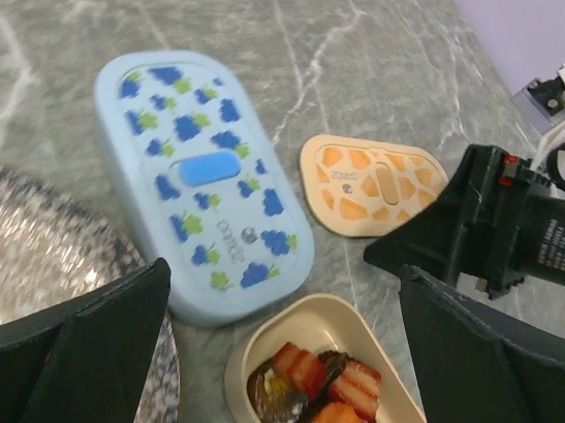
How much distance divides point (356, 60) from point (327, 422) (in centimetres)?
38.8

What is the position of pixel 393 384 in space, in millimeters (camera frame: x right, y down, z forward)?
(79, 123, 280)

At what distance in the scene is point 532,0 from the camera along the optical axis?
611 mm

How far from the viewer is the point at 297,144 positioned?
1.238ft

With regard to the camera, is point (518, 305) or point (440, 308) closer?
point (440, 308)

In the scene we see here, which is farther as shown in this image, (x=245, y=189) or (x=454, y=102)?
(x=454, y=102)

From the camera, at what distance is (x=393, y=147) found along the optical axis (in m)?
0.425

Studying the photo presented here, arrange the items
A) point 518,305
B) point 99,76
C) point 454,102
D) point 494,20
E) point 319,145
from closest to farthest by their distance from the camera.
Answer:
point 99,76 < point 319,145 < point 518,305 < point 454,102 < point 494,20

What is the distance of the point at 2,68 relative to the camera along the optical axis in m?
0.285

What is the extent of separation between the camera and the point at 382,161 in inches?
15.95

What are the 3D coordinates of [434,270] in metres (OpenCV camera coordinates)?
(0.105, 0.041, 0.273)

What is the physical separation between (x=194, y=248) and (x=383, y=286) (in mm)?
188

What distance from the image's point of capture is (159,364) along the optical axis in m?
0.236

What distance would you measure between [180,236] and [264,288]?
0.194 feet

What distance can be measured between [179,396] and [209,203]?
0.114 metres

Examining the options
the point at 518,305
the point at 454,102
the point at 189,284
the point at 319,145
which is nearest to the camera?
the point at 189,284

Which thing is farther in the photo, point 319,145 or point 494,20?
point 494,20

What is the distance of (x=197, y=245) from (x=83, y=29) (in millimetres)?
212

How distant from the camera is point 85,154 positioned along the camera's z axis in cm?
28.6

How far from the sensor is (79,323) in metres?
0.091

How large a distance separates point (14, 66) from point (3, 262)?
5.73 inches

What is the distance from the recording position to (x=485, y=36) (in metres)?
0.664

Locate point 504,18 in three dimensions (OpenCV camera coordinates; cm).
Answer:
(36.2, -31.6, 64.9)
